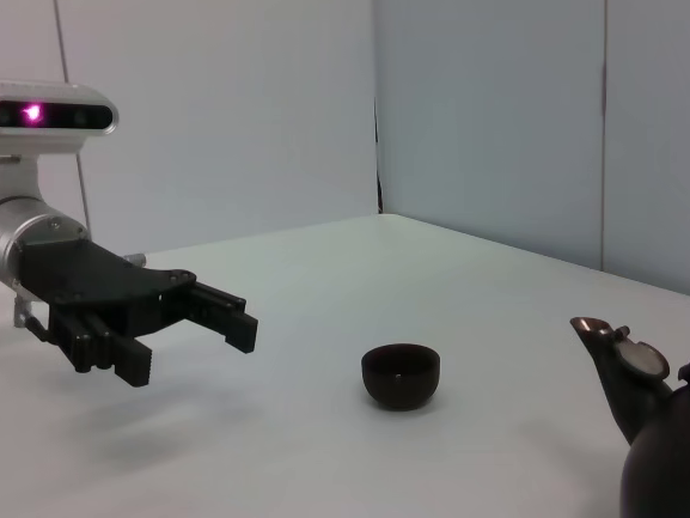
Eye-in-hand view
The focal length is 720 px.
Numbering them 1 and 2 from the left in this photo, which gets number 1, the spout at pixel <609, 355> or the teacup at pixel <401, 373>? Answer in JSON.
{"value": "the teacup"}
If someone looked at this image through the back of the sheet, on which side of the teacup at pixel <401, 373> would they see the spout at pixel <609, 355>, left or right? Answer in JSON.
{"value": "left"}
